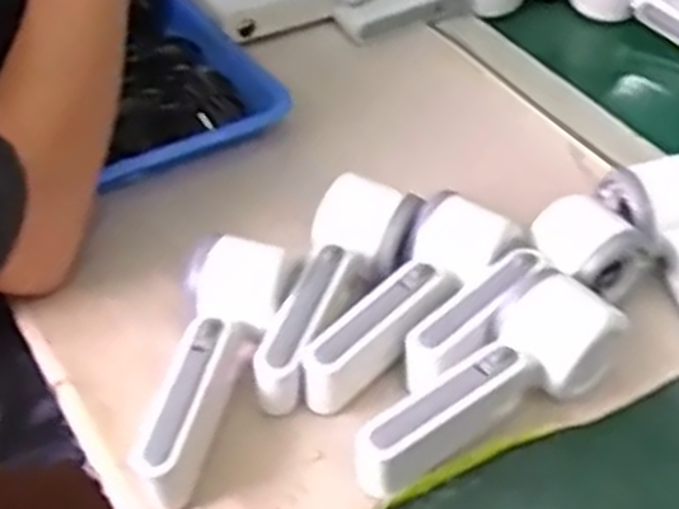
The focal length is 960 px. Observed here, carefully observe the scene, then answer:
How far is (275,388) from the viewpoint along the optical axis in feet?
1.628

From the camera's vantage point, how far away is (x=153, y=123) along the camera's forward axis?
2.309 ft

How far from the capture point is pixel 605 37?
2.915ft

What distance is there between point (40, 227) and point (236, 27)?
314 millimetres

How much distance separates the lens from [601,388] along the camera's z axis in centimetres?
53.8

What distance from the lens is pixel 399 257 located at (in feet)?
1.848

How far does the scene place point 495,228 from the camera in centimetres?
56.4

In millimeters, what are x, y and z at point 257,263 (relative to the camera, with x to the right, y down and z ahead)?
(-45, 6, 529)

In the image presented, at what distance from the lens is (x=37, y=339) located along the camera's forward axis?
0.560 metres

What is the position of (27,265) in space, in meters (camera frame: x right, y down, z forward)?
(-0.180, 0.006, 0.545)

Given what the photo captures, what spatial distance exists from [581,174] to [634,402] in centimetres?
21.4

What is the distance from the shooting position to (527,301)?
52.3 centimetres

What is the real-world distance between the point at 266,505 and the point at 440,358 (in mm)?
119

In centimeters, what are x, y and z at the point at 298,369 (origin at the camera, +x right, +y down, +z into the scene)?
(-2.2, 6.1, 50.0)

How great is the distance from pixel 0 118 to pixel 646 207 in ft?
1.261

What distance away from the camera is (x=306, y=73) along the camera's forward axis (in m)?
0.778

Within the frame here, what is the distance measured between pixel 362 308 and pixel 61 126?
198mm
